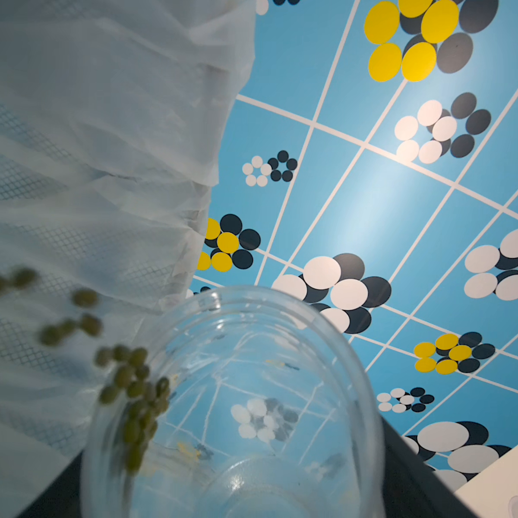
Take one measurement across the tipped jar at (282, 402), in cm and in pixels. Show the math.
Actual span: about 6.9 cm
Edges: (116, 402), (375, 402)
Span in the image = 375 - 116 = 259 px
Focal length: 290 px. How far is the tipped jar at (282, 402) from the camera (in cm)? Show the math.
Distance from the camera = focal length * actual span / span in the image = 290 * 6.9 / 259 = 7.7 cm
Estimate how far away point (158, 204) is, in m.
0.163
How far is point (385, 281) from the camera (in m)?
0.420
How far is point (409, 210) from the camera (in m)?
0.370
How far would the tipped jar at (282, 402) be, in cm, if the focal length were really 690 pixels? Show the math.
Distance from the camera = focal length * actual span / span in the image = 690 * 6.9 / 259 = 18.4 cm
